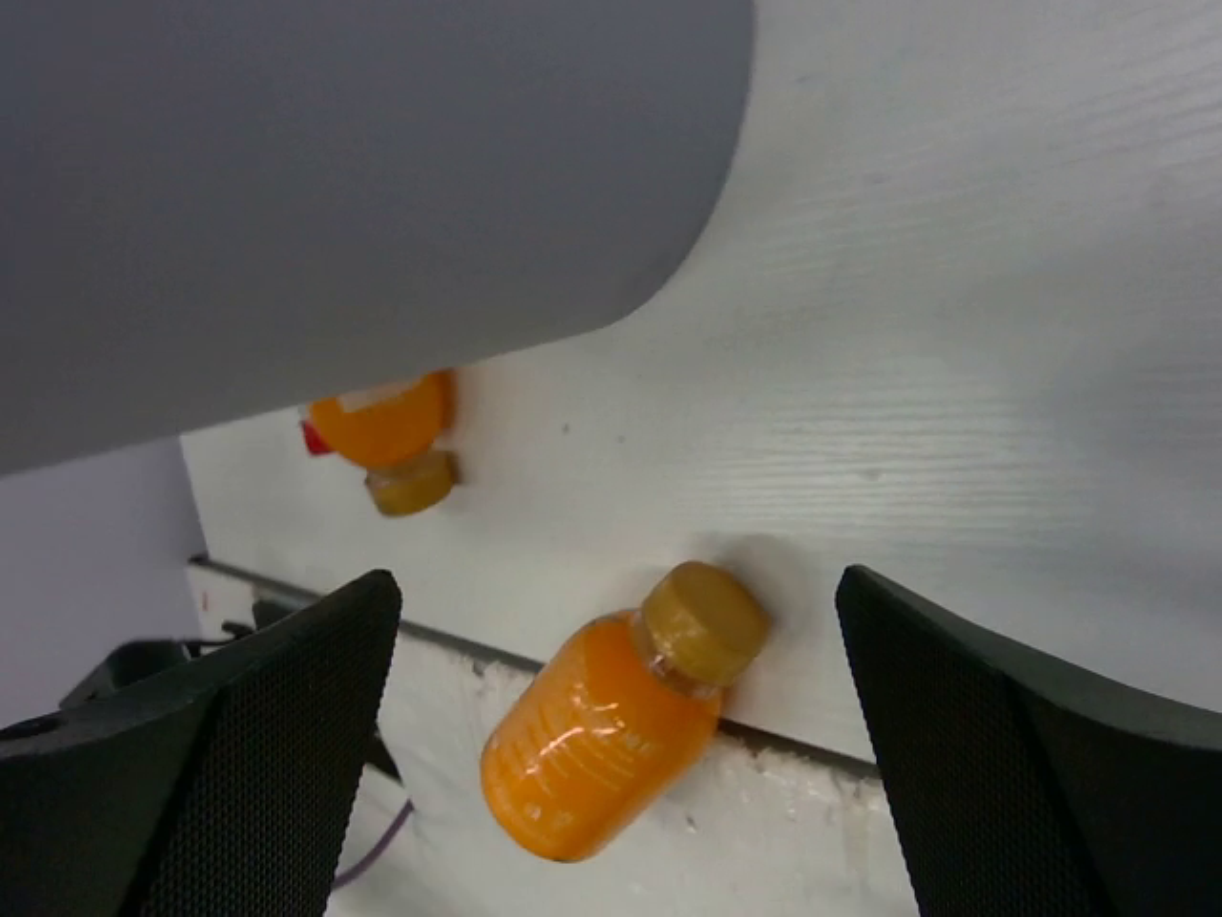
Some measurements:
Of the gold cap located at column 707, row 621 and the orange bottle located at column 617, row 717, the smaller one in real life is the gold cap.
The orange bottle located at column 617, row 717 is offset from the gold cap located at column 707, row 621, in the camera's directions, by 28 mm left, 33 mm down and 8 mm forward.
